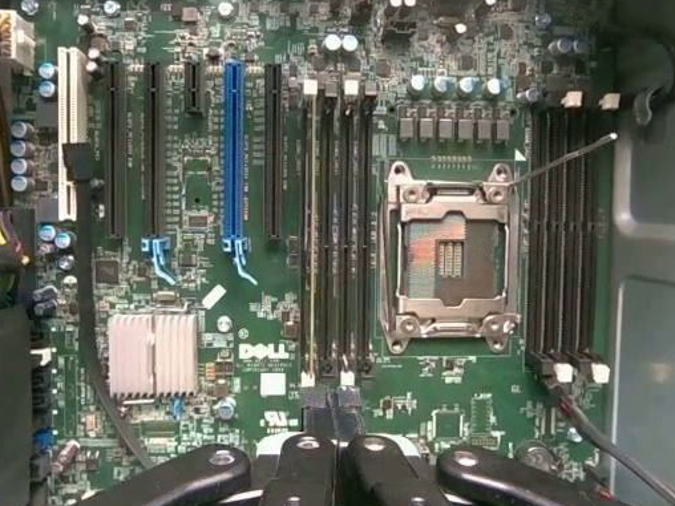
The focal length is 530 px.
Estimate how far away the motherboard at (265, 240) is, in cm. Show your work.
Physical size ≈ 30.3 cm
Endpoints: (40, 247), (605, 231)
Apparent size = √((605 − 40)² + (247 − 231)²) = 565 px
Distance from the camera = focal length × physical size / apparent size = 530 × 30.3 / 565 = 28.4 cm
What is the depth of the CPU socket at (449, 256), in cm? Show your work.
Physical size ≈ 8.4 cm
Endpoints: (449, 182), (449, 337)
Apparent size = 337 − 182 = 155 px
Distance from the camera = focal length × physical size / apparent size = 530 × 8.4 / 155 = 28.7 cm
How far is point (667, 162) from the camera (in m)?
0.258
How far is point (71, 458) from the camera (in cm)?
27.5
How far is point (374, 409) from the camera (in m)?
0.288
